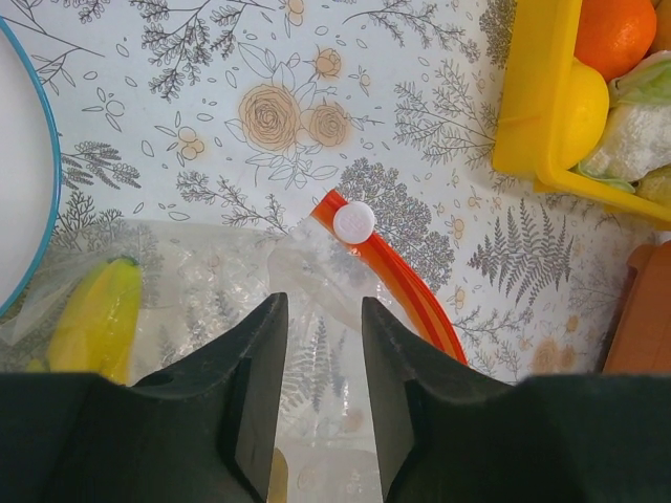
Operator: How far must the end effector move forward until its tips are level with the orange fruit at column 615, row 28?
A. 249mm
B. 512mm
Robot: A
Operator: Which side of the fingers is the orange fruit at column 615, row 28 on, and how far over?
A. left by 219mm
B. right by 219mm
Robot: B
